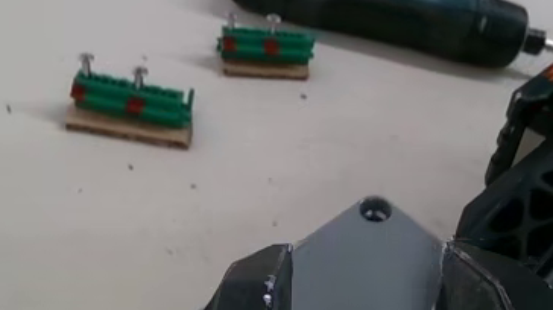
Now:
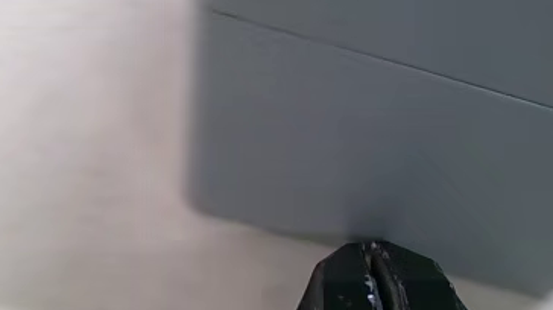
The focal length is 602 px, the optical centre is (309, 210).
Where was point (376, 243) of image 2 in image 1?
on the gripper
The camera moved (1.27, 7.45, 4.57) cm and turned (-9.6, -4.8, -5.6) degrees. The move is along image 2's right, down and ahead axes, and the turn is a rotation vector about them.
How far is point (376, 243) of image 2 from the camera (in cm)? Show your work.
In image 1: it moves with the camera, so can't triangulate
Estimated depth ≈ 8.5 cm
